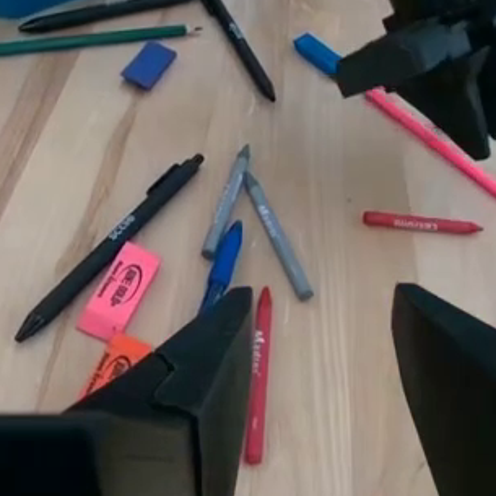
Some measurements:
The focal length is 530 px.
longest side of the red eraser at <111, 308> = 4.9cm
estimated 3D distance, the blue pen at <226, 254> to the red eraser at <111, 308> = 6.5cm
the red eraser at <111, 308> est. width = 2.0cm
